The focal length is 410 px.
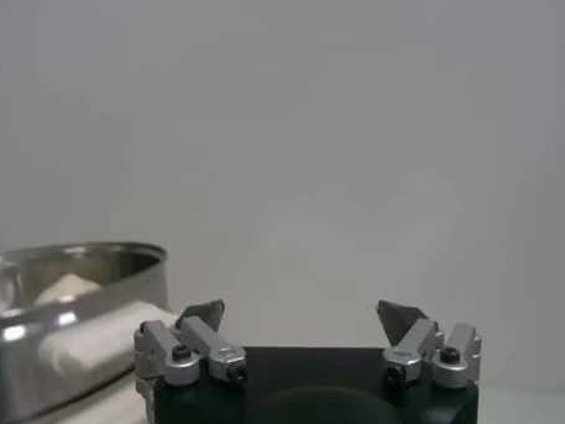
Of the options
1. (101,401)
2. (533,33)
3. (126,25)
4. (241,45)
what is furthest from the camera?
(126,25)

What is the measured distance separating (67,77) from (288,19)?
0.44m

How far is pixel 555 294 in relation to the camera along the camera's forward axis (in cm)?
48.6

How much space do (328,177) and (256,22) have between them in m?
0.25

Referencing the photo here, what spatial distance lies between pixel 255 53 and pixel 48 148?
1.530 feet

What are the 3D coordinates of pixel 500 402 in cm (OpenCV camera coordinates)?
(26.5, 23.1, 48.7)

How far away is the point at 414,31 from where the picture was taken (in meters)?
0.50

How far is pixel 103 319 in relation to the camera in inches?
11.20

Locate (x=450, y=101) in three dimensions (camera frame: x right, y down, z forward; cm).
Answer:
(20.8, -13.6, 49.9)

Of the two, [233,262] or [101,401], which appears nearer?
[101,401]

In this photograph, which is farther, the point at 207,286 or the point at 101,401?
the point at 207,286

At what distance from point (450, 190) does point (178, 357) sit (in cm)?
45.1

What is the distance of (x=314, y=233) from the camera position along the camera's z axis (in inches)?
23.26

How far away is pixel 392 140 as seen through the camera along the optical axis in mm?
532

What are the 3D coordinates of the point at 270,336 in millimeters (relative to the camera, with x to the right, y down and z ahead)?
(-20, 198, 641)

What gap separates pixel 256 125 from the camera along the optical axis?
0.61 metres

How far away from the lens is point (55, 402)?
0.26m

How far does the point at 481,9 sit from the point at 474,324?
38.9 centimetres

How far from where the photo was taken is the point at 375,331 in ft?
1.89

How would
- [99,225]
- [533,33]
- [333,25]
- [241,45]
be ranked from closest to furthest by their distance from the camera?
1. [533,33]
2. [333,25]
3. [241,45]
4. [99,225]

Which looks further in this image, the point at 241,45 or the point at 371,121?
the point at 241,45

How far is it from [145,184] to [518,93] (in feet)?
1.87

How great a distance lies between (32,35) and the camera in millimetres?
760
